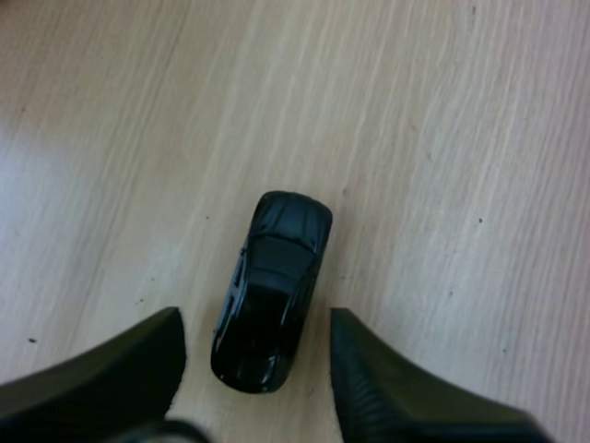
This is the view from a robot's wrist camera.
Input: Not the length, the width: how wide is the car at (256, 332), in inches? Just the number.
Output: 1.1
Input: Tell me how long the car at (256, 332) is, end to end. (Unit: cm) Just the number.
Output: 6.8
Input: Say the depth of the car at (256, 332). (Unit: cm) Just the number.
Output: 11.3
